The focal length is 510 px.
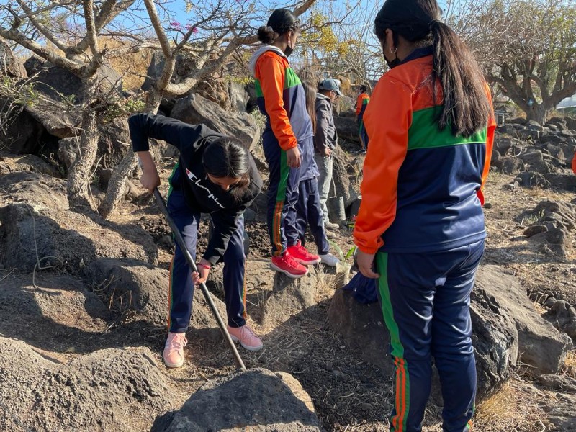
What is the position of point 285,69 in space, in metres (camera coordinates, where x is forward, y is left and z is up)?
(3.64, 0.02, 1.04)

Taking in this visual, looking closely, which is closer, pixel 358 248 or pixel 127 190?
pixel 358 248

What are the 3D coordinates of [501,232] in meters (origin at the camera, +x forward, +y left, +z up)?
(6.50, -2.71, -0.21)

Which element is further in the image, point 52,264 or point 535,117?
point 535,117

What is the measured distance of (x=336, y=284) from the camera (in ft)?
13.5

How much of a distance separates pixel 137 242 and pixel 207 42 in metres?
2.25

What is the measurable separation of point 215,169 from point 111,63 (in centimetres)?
961

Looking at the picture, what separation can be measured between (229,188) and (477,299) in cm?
157

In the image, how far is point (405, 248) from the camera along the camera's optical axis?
6.31 feet

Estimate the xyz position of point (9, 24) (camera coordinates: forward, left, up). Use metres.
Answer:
(4.36, 2.37, 1.63)

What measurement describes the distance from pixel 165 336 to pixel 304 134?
1.75m

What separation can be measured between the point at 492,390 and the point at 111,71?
20.5 feet

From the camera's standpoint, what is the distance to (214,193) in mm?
2732

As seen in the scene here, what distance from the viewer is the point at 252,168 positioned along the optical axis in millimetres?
2947

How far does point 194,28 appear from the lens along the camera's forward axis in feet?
14.0

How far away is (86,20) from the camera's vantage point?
4.22 m

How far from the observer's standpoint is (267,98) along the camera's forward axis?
11.7ft

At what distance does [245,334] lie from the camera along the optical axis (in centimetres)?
316

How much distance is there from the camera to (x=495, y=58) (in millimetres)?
13781

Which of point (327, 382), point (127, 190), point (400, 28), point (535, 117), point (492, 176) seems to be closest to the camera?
point (400, 28)

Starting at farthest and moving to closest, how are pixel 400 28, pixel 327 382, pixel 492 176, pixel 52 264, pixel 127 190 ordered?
pixel 492 176 → pixel 127 190 → pixel 52 264 → pixel 327 382 → pixel 400 28

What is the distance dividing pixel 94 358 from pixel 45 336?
2.20ft

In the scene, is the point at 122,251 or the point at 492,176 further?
the point at 492,176
